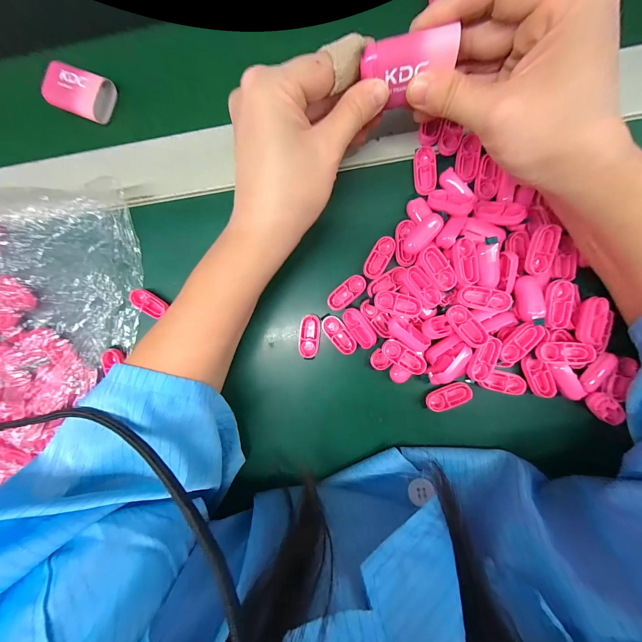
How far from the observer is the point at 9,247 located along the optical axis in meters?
0.19

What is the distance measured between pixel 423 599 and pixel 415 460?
8.3cm

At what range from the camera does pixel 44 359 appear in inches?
8.63

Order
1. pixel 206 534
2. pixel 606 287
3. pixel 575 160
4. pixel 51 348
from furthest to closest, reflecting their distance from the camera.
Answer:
pixel 51 348
pixel 606 287
pixel 575 160
pixel 206 534

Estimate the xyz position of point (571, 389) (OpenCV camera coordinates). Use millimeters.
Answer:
(184, 50, 200)

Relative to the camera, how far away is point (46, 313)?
212 millimetres

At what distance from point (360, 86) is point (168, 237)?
206 mm

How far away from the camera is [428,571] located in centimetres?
14.8

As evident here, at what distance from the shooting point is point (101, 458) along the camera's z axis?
6.22 inches

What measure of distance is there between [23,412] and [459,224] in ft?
1.22

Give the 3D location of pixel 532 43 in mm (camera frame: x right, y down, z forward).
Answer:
(100, -131, 129)

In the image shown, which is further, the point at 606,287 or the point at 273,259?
the point at 606,287

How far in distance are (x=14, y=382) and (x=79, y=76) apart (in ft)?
0.82

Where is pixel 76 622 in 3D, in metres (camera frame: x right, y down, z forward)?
(-0.104, 0.128, 0.116)

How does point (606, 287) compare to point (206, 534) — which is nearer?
point (206, 534)

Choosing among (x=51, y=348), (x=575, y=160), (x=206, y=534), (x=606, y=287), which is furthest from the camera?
(x=51, y=348)

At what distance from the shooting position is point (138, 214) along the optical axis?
8.99 inches

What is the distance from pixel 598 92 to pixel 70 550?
1.079 ft

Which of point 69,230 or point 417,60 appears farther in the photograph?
point 69,230

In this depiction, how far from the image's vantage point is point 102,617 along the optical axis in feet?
0.38

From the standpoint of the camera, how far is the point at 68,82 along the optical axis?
0.22m

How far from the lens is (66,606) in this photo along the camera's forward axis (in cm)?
11.8

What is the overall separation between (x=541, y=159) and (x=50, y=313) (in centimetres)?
34.3
